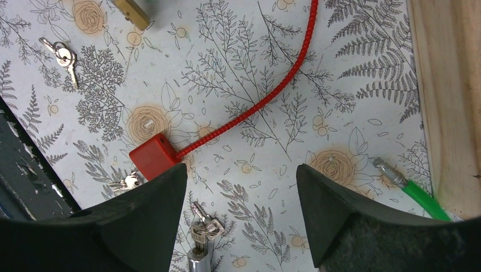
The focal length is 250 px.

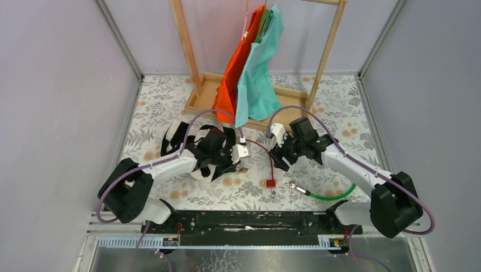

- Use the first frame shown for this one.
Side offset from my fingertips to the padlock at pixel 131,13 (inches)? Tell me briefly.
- 3.1 inches left, approximately.
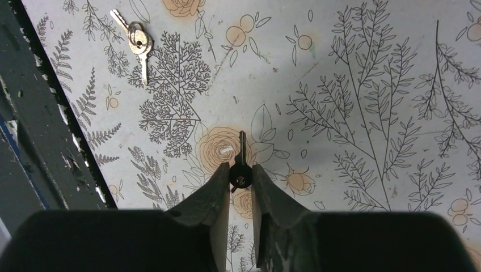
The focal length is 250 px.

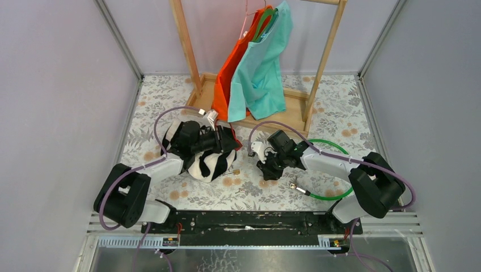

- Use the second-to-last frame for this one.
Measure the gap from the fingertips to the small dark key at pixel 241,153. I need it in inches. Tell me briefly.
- Looks like 0.7 inches.
